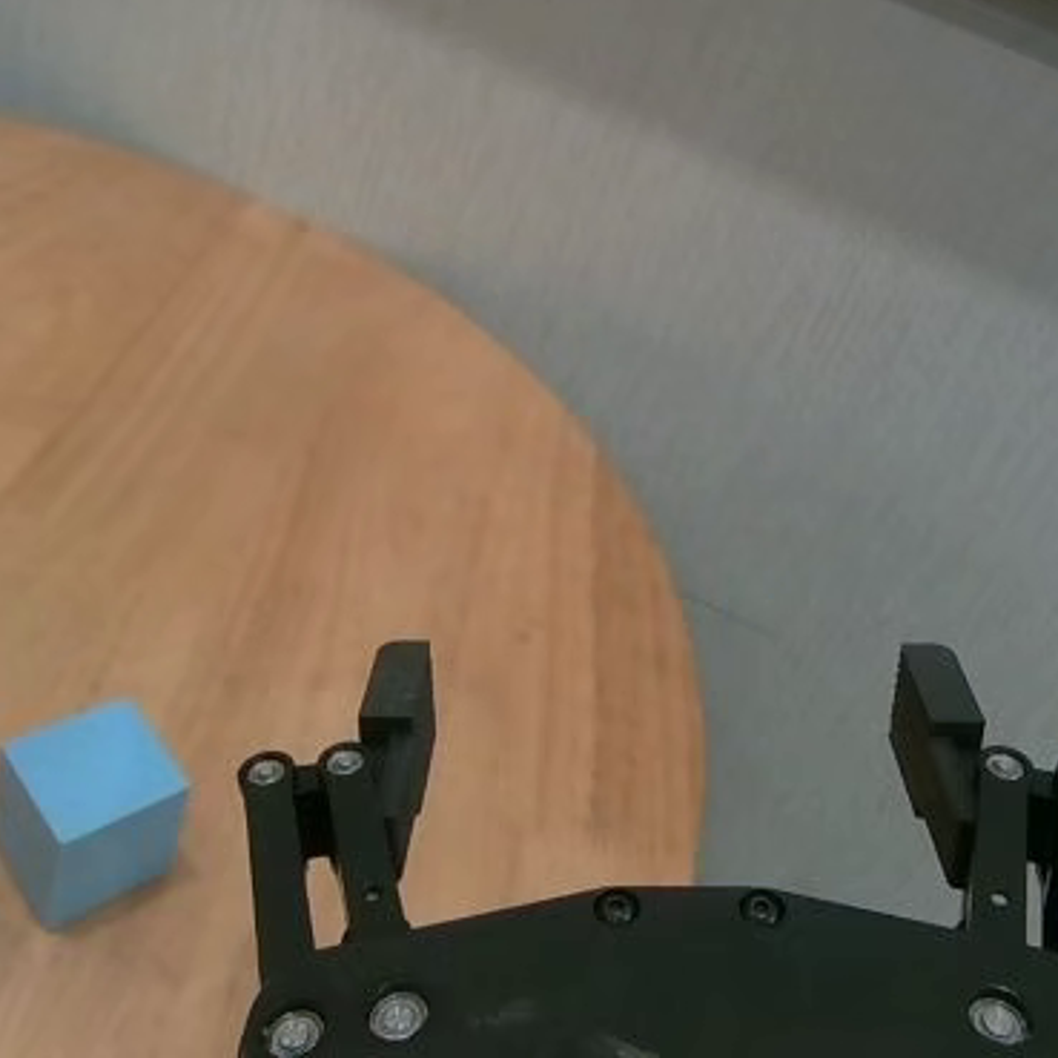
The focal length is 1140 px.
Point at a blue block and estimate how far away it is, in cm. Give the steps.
Location: (90, 798)
Edge pixels: (0, 851), (175, 764)
Size in the image = √((175 − 0)² + (851 − 764)²) = 195 px
Real size ≈ 4.2 cm
Distance from the camera = focal length × real size ÷ size in the image = 1140 × 4.2 ÷ 195 = 24.6 cm
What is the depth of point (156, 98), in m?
0.589
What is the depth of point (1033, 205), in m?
0.496
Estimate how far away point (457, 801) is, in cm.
31.1
